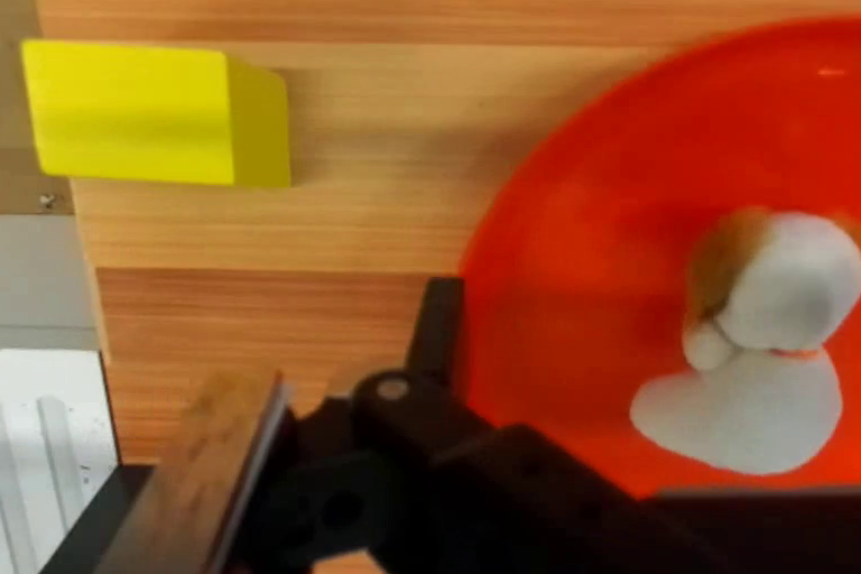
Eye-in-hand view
(1) Could a parallel gripper set to 7.3 cm close around the yellow block @ (150, 114)? Write 1 for yes and 0 for no.
Solution: 1
(2) For this image, determine the depth of the doll @ (762, 370).
Solution: Close to 19.6 cm.
